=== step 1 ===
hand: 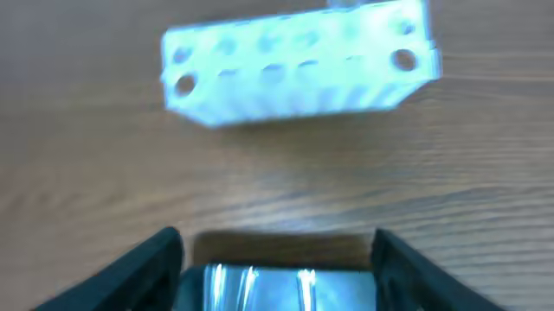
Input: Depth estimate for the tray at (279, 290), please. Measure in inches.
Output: 10.4
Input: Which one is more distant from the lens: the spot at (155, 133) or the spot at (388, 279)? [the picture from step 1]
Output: spot at (155, 133)
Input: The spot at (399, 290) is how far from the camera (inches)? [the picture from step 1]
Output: 3.4
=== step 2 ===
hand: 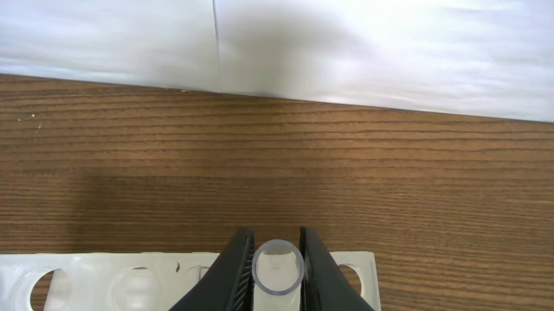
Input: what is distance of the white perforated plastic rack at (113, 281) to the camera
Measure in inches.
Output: 7.0
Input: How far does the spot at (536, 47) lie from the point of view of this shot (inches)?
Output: 7.9
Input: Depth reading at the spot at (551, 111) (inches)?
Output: 10.7
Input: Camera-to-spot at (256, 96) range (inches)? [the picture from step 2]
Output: 10.3
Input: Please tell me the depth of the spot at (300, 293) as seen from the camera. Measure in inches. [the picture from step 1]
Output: 10.3
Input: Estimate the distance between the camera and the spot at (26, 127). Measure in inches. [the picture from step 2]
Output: 8.7
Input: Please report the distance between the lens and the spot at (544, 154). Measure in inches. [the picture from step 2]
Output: 10.9
